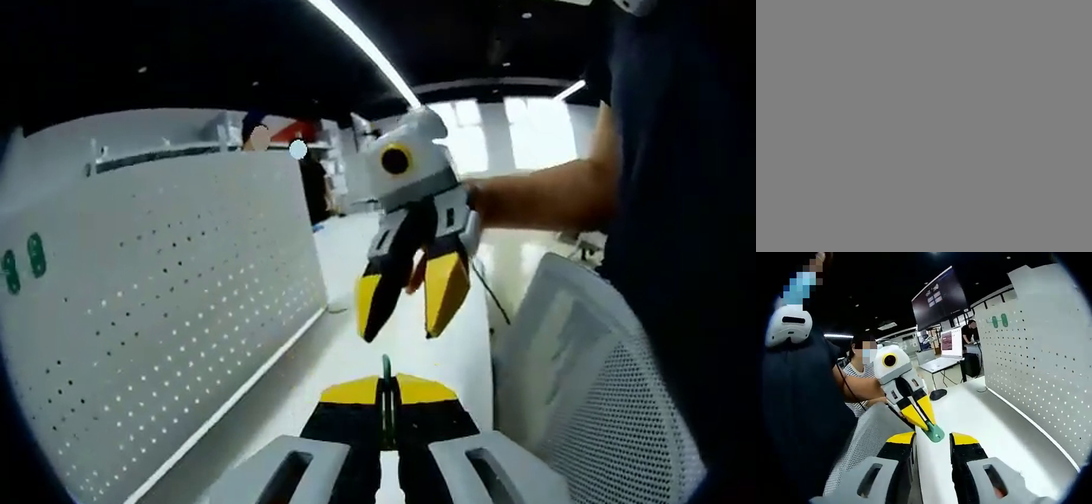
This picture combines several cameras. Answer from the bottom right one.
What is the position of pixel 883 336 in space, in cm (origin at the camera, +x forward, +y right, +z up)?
(501.4, -243.2, 230.3)

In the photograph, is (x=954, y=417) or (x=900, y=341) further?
(x=900, y=341)

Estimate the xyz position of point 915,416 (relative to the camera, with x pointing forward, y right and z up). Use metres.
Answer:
(0.156, -0.022, -0.052)

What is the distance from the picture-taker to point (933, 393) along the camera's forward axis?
58.1 centimetres

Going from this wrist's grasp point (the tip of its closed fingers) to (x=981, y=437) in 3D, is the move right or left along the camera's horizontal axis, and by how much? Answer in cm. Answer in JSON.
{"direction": "right", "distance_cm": 13.9}

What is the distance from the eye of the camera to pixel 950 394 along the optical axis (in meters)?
0.588

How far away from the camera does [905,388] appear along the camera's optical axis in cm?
22.3

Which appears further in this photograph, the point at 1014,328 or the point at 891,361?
the point at 1014,328

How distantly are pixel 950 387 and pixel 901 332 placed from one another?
5.213 m

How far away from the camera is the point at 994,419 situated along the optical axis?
32.2 centimetres

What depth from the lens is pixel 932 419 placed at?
0.150 m

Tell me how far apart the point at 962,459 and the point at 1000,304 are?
39.8 cm

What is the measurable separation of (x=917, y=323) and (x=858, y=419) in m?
0.965

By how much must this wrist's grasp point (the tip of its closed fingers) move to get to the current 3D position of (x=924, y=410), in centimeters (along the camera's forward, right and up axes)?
(3.3, -2.0, 1.1)

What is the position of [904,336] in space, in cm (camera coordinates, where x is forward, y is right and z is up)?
(503.1, -126.1, 216.4)

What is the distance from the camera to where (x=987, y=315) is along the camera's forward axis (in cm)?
33.0

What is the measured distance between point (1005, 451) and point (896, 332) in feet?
18.877

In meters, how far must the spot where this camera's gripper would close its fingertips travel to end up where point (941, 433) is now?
0.036

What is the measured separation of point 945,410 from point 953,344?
1.833ft

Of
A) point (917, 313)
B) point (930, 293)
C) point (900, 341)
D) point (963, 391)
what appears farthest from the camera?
point (900, 341)

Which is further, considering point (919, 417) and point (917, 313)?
point (917, 313)

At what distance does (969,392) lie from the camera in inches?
21.51

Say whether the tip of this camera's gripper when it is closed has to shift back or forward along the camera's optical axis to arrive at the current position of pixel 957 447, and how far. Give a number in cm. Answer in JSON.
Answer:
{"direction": "back", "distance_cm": 5.2}

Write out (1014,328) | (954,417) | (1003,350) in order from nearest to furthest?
(1014,328), (1003,350), (954,417)

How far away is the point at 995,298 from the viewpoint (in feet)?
9.006

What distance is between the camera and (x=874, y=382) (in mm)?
309

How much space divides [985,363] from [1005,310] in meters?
0.282
